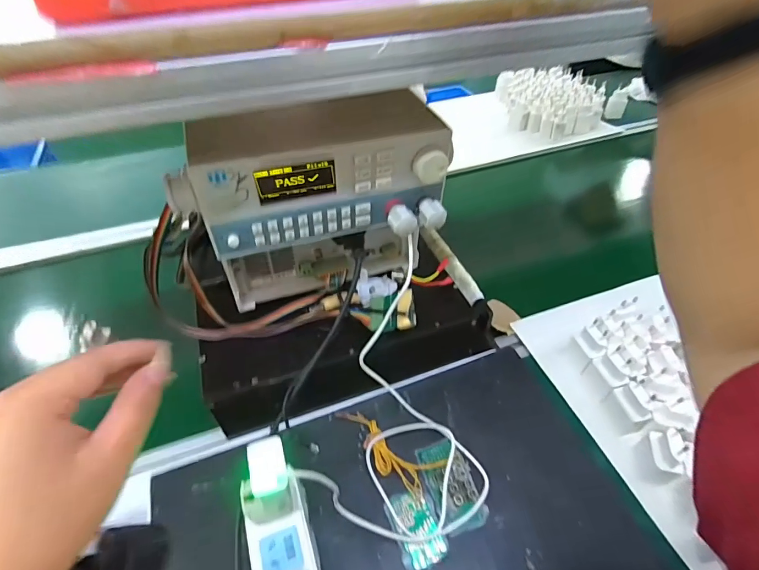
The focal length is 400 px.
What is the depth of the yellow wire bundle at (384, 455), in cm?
43.2
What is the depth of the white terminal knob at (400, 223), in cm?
35.7
